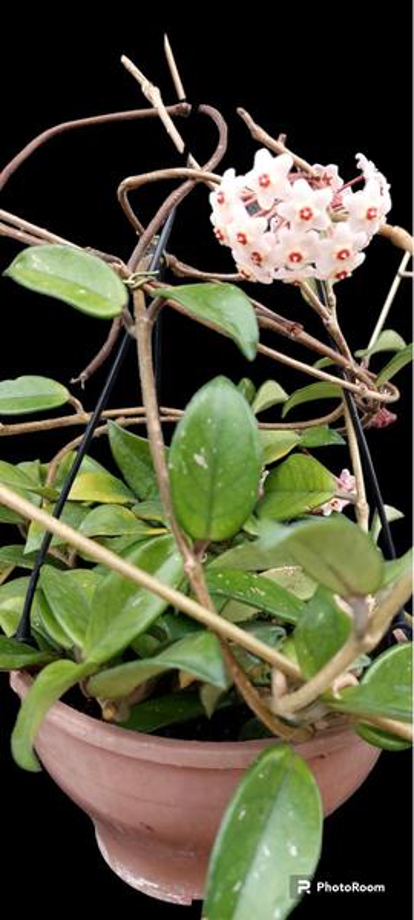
Depth of the black cord at pixel <83, 450> from the viewer, in inches? Format: JSON -> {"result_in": 30.2}
Please give distance of point <264, 174> from the wax flower cluster at pixel <298, 218>. Measure in inches. Format: JSON -> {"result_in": 0.9}
How far is the green leaf at pixel <215, 462> from where the picture was taken, in inches? Format: JSON -> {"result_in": 26.6}
Depth of point <264, 174> from the viewer, in inches? Format: JSON -> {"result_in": 29.3}
i need the depth for the terracotta pot
Measure in inches. Format: JSON -> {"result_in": 29.1}
What's the depth of the wax flower cluster at pixel <298, 218> in this frame, in inches? Format: JSON -> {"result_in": 29.2}
Camera distance of the white flower at pixel <269, 177>, in inches? Format: JSON -> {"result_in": 29.3}
